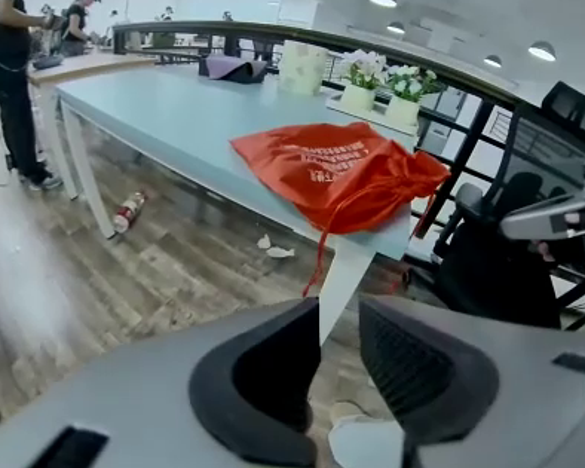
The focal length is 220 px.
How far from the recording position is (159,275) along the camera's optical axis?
966mm

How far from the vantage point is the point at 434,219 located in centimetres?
107.4

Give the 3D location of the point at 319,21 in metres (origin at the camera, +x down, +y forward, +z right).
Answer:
(-4.877, 3.747, 0.433)

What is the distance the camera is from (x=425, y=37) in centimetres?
364.5

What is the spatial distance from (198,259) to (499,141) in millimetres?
1512

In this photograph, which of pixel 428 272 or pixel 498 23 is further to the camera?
pixel 498 23

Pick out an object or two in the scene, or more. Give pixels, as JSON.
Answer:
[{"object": "bag", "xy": [339, 168]}]

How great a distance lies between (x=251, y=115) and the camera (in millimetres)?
465

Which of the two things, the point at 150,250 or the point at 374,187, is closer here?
the point at 374,187

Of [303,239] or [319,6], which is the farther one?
[319,6]

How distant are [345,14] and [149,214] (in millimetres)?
6320

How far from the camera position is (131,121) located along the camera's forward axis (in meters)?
0.363

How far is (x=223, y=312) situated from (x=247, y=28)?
1.348m

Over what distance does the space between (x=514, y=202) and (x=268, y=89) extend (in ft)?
3.500

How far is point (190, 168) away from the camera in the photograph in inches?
12.78

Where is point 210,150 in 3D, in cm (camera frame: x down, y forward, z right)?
(-12.0, 32.0, -12.7)

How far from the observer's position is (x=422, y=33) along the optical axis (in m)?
3.557

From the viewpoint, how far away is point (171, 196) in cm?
133.1
